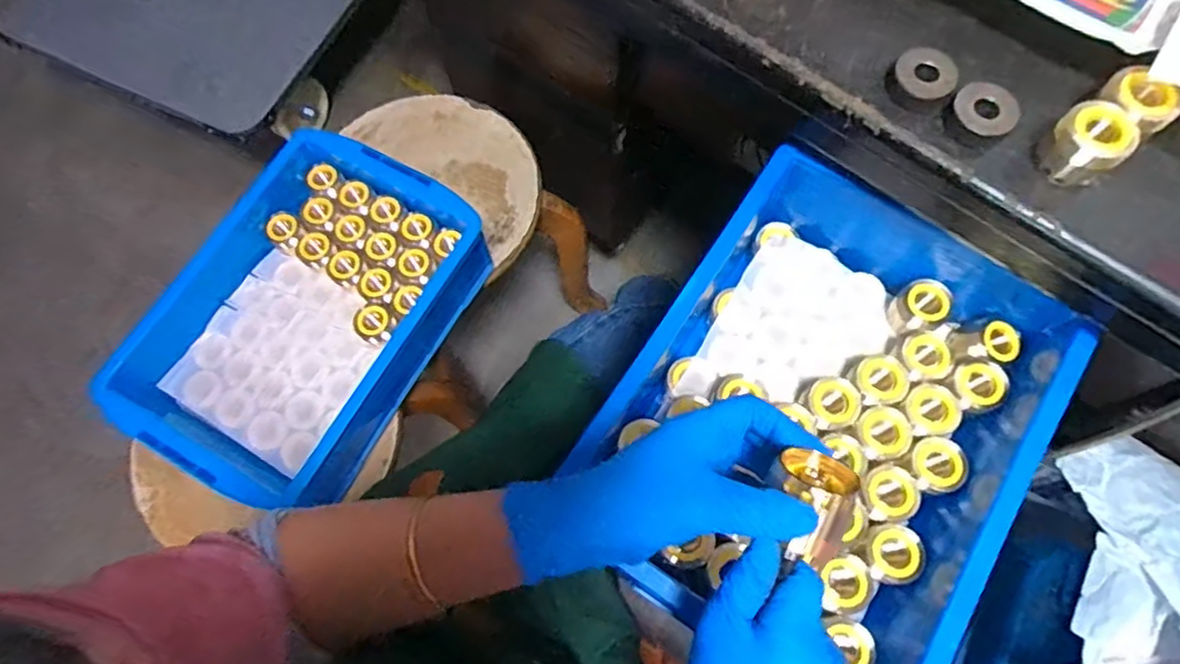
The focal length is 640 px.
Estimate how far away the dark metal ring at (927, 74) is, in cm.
42.7
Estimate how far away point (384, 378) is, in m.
0.635
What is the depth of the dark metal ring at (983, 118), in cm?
41.8
